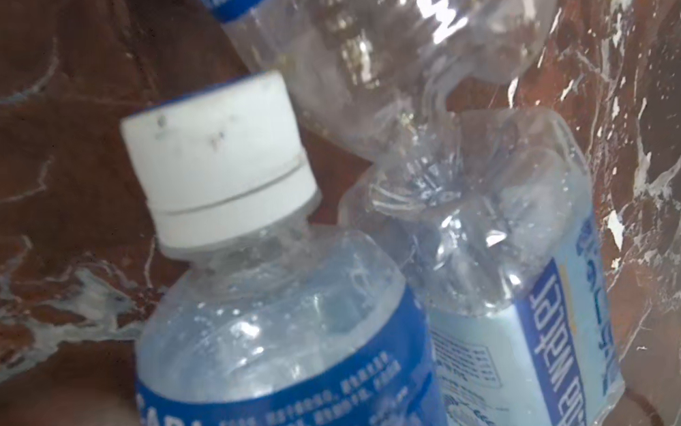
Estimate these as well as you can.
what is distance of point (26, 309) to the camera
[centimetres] 9.6 centimetres
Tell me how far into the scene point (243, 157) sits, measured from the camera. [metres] 0.074 metres
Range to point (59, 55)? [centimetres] 9.7 centimetres
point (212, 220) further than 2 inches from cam Yes
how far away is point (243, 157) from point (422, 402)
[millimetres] 52 millimetres
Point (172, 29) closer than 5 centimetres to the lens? No
